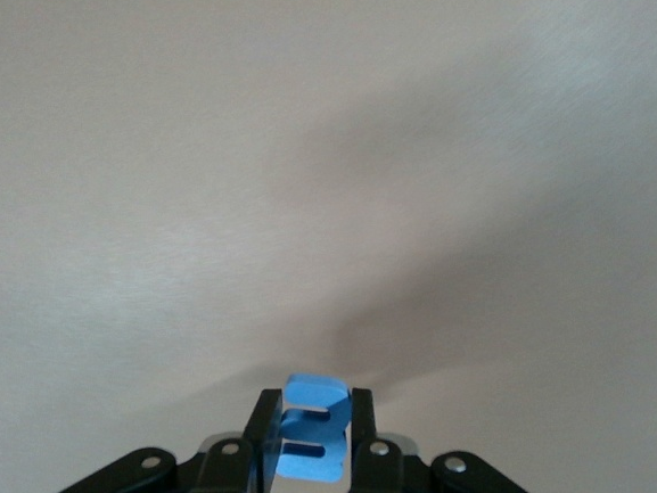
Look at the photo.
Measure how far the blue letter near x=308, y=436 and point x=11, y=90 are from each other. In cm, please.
18.4 centimetres
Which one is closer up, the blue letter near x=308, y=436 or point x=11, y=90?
The blue letter near x=308, y=436
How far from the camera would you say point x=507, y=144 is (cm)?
18.5 centimetres
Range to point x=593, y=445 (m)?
0.196 metres
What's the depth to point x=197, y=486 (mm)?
94 millimetres
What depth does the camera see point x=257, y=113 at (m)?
0.186 metres
